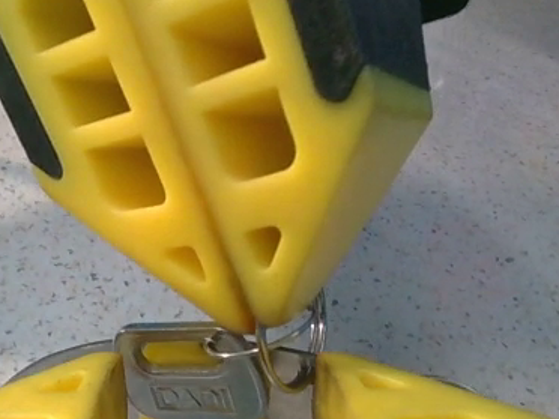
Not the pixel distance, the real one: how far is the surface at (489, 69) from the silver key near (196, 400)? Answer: approximately 19.9 in
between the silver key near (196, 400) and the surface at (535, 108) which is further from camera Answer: the surface at (535, 108)
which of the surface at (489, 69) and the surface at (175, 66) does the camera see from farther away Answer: the surface at (489, 69)
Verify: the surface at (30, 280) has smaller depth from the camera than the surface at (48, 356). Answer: no
